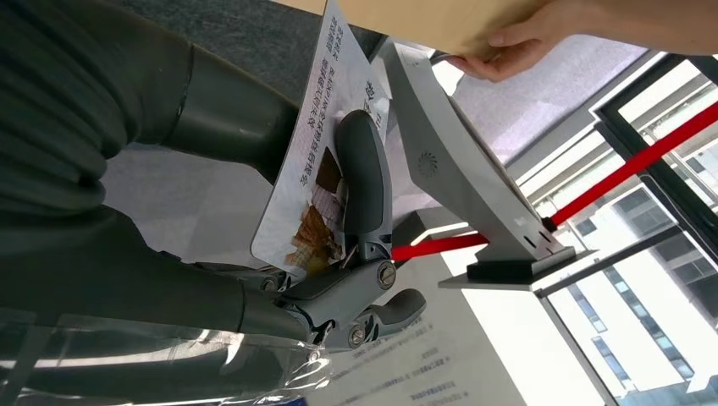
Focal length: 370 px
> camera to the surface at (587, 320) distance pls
348.6 centimetres, roughly.
